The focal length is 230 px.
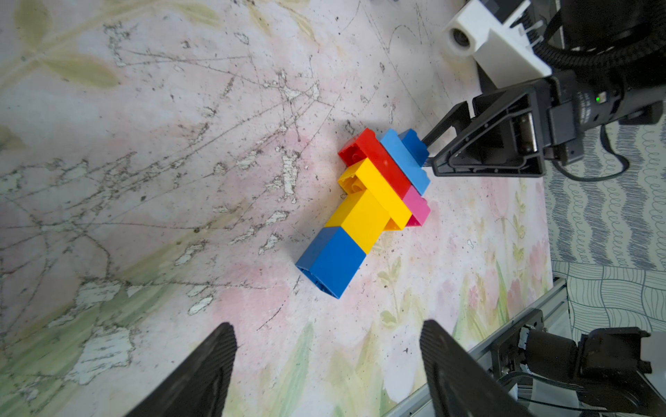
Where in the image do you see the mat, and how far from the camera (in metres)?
(180,145), 0.151 metres

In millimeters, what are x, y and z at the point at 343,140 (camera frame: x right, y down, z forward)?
(15, -56, 224)

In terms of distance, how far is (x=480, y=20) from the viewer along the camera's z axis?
7.29 inches

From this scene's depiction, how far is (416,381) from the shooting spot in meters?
0.259

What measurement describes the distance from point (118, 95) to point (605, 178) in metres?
0.807

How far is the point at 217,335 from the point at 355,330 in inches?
6.42

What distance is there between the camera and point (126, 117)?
13.6cm

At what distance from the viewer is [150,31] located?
145 millimetres

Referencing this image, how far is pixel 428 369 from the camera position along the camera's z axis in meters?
0.092

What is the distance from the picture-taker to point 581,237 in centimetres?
55.6

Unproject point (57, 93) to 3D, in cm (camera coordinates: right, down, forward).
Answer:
(-14.2, -5.3, 12.1)

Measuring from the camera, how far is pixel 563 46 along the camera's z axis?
0.705 ft

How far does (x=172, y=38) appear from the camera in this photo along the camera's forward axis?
15.2cm

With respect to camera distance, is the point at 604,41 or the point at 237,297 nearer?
the point at 237,297

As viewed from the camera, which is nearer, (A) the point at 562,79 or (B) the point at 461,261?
(A) the point at 562,79

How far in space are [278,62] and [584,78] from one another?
25.5 centimetres

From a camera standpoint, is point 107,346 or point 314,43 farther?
point 314,43

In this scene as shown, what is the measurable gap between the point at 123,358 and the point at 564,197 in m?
0.837
